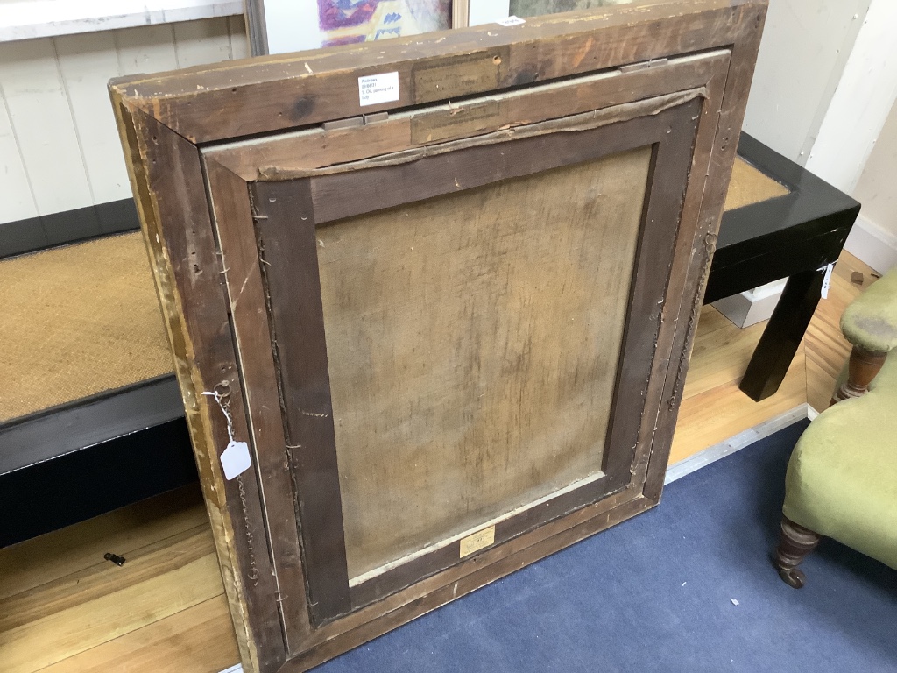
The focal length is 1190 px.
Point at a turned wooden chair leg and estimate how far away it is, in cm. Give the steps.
Location: (793, 551)
Edges: (788, 585), (796, 524)
Size in the image = sqrt((796 - 788)**2 + (585 - 524)**2) = 62 px
Actual size ~ 11.1 cm
Depth = focal length * actual size / size in the image = 1190 * 11.1 / 62 = 213.0 cm
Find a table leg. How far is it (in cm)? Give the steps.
Location: (782, 335)
Edges: (752, 399), (814, 271)
Size in the image = sqrt((814 - 752)**2 + (399 - 271)**2) = 142 px
Actual size ~ 29.1 cm
Depth = focal length * actual size / size in the image = 1190 * 29.1 / 142 = 243.9 cm
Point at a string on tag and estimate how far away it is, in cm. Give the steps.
Location: (223, 404)
Edges: (218, 384), (233, 441)
Size in the image = sqrt((233 - 218)**2 + (441 - 384)**2) = 59 px
Actual size ~ 8.1 cm
Depth = focal length * actual size / size in the image = 1190 * 8.1 / 59 = 163.4 cm
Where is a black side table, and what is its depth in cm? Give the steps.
Location: (780, 254)
Edges: (760, 400), (793, 162)
Size in the image = sqrt((793 - 760)**2 + (400 - 162)**2) = 240 px
Actual size ~ 44.8 cm
Depth = focal length * actual size / size in the image = 1190 * 44.8 / 240 = 222.1 cm
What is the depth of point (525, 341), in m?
1.860
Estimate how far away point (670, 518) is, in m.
2.297
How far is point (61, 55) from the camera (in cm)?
205.1
